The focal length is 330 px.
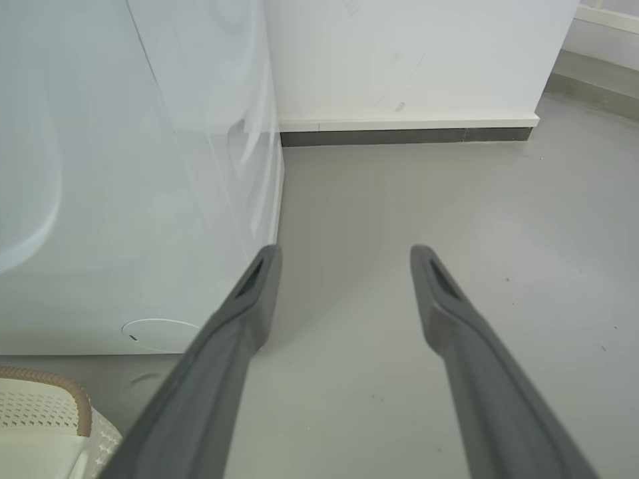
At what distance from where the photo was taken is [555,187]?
2.456ft

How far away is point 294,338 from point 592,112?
1174 millimetres

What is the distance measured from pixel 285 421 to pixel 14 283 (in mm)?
359

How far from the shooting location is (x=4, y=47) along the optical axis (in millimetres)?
198

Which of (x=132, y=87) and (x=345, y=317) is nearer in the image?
(x=132, y=87)

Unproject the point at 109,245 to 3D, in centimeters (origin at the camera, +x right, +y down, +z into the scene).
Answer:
(-19.3, 0.6, 30.9)

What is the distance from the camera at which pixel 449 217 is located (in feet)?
2.31

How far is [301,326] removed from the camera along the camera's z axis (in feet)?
1.81

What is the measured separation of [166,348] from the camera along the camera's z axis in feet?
1.59

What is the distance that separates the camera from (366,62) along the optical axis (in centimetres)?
74.7

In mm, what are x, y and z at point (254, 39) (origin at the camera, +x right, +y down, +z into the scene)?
(-107, -329, 535)

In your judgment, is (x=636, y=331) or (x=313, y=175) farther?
(x=313, y=175)

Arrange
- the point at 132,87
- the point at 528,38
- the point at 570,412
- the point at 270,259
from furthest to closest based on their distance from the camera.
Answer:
the point at 528,38 > the point at 570,412 > the point at 132,87 > the point at 270,259

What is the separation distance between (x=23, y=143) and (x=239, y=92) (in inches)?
9.10

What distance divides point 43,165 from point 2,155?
0.101ft

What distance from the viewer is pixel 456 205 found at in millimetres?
728

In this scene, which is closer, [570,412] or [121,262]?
[121,262]

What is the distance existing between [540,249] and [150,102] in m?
0.70

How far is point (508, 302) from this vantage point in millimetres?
557

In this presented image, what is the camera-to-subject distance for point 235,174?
0.38m

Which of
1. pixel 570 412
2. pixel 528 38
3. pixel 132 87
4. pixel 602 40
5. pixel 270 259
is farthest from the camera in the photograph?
pixel 602 40

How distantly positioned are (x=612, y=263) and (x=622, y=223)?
0.14 meters

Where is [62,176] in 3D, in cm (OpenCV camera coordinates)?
(-19.0, -4.7, 24.8)
